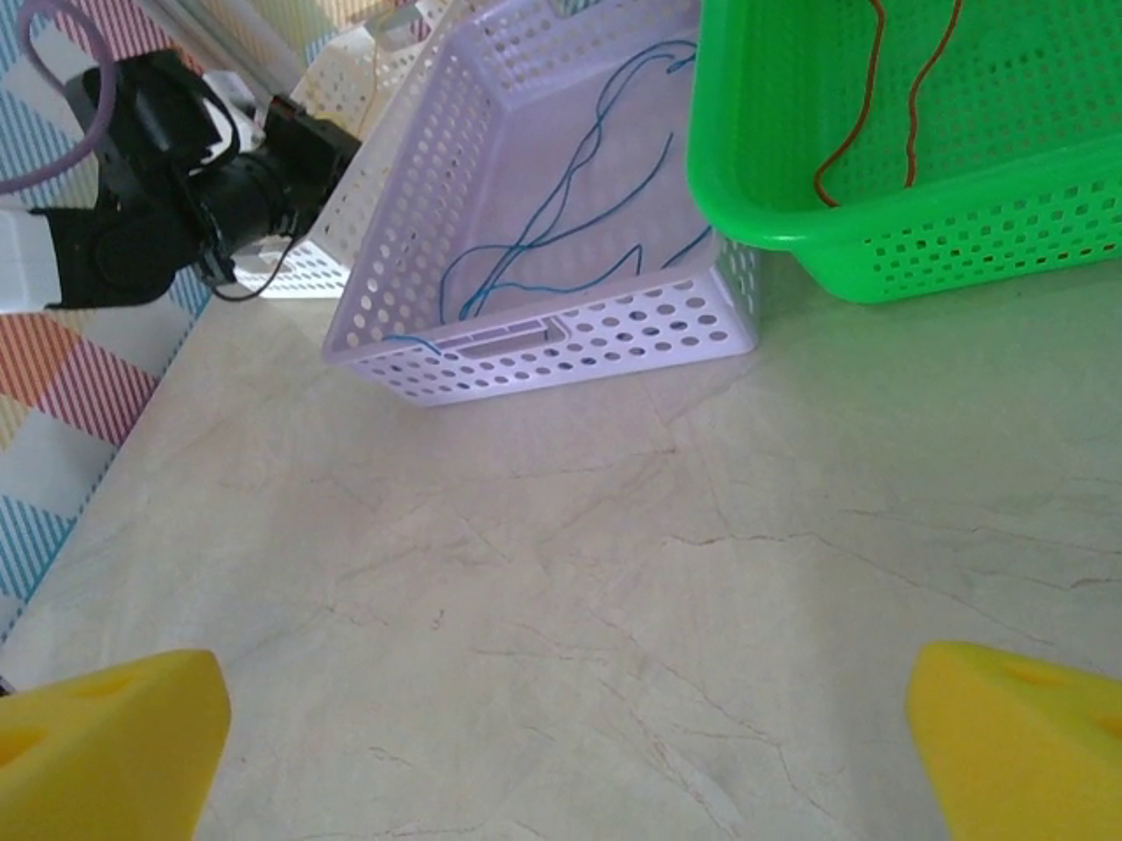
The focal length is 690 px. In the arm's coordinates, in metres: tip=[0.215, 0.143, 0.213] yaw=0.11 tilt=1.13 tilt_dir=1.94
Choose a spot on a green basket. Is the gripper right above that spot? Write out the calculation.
Green basket: pixel (1014, 197)
Going straight down, the gripper lands at: (852, 810)
Gap right in the image ≈ 0.108 m
Gap up in the image ≈ 0.164 m
Image right, in the arm's axes = (cos(yaw), sin(yaw)) = (cos(0.11), sin(0.11)) = (0.994, 0.110)
Image up, in the arm's axes = (-sin(yaw), cos(yaw)) = (-0.110, 0.994)
Move = gap right · image right + gap up · image up = 0.108 · (0.994, 0.110) + 0.164 · (-0.110, 0.994) = (0.089, 0.175) m
New position = tip + move = (0.215, 0.143) + (0.089, 0.175) = (0.304, 0.318) m
Distance to move = √(0.089² + 0.175²) = 0.196 m
Lined up (within 0.02 m)? 0.196 ≥ 0.02, so no
